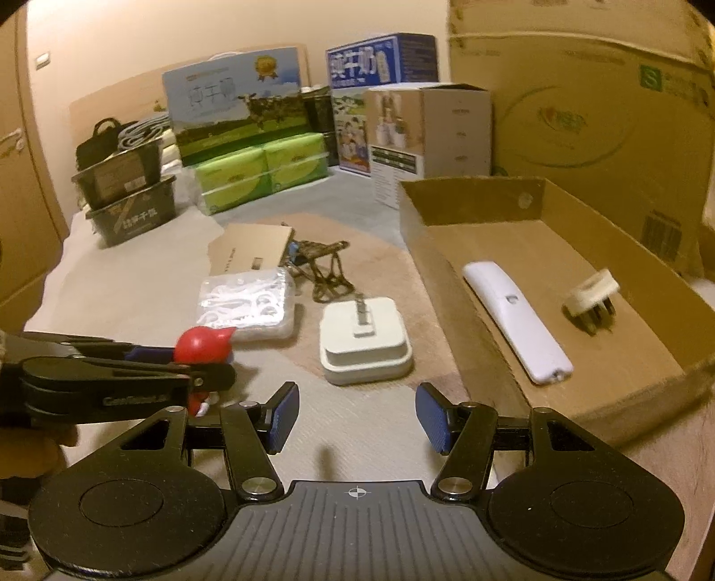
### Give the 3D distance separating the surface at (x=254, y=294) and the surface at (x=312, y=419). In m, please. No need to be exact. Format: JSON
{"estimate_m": 0.12}

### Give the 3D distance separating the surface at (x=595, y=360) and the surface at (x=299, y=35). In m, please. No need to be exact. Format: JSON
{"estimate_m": 2.09}

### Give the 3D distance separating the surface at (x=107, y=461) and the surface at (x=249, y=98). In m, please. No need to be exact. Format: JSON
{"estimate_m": 0.67}

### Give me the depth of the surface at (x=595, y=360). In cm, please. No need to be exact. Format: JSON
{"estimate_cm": 22}

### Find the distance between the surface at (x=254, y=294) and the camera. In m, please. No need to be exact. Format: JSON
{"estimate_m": 0.27}

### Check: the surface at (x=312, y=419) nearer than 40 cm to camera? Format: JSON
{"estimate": true}

